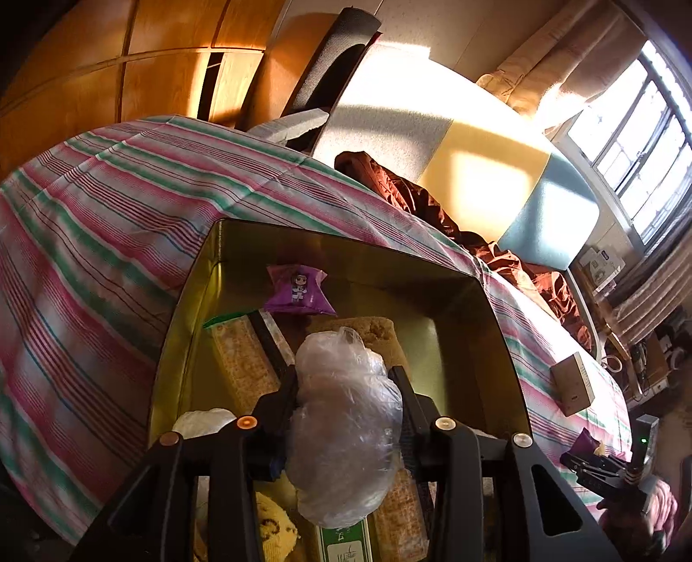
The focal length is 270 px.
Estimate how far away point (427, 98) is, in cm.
65.1
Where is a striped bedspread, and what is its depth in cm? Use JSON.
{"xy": [147, 170], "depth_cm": 27.0}
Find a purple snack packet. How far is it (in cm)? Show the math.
Location: (299, 293)
Edge pixels: (299, 314), (301, 265)
Apparent span = sqrt((301 - 299)**2 + (314 - 265)**2) = 49 px
Physical span ~ 4.0 cm
Distance from the camera = focal length * physical span / apparent span = 270 * 4.0 / 49 = 22.0 cm
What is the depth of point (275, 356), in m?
0.175
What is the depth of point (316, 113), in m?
0.709
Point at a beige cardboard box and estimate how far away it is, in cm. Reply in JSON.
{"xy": [568, 371], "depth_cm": 30.8}
